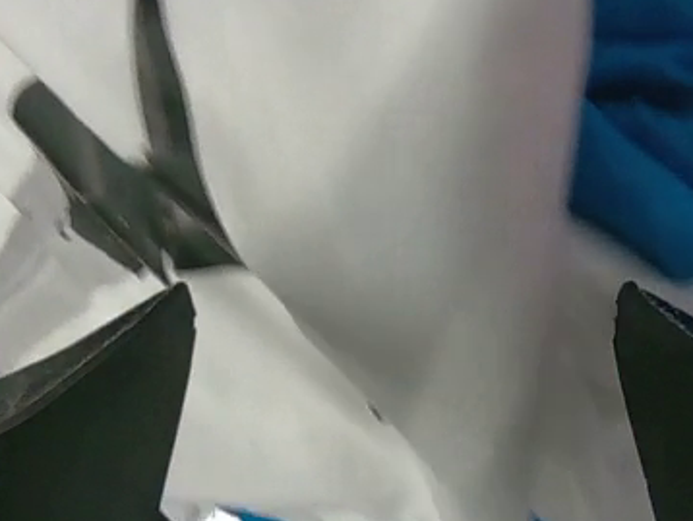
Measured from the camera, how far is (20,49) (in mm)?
178

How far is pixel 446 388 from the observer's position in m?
0.161

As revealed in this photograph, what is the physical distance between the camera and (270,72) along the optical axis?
0.146m

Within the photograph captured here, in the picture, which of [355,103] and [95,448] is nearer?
[95,448]

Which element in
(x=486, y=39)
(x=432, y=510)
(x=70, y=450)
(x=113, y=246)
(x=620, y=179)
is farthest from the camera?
(x=113, y=246)

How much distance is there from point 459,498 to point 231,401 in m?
0.071

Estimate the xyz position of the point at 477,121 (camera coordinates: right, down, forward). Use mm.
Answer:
(24, -25, 134)

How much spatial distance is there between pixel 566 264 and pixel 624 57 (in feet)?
0.202

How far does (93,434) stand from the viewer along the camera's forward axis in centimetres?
10.9

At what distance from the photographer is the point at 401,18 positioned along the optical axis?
0.440 feet

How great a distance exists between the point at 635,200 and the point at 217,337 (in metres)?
0.112

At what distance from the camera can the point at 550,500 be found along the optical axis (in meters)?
0.175

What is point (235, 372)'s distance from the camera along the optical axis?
20.8 centimetres

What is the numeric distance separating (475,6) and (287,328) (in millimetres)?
93

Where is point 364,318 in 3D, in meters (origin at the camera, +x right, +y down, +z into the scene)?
(0.004, 0.012, 0.157)

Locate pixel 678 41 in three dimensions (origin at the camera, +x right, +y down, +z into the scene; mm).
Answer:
(83, -54, 178)

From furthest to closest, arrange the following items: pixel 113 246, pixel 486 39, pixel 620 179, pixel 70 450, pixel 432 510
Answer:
pixel 113 246
pixel 432 510
pixel 620 179
pixel 486 39
pixel 70 450

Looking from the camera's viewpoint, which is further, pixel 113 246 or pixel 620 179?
pixel 113 246

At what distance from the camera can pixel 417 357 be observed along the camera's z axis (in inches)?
6.26

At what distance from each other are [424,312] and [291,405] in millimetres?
65

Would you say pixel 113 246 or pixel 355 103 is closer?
pixel 355 103

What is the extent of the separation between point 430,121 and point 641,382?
0.198ft

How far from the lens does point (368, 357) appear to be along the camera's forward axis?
0.161 metres
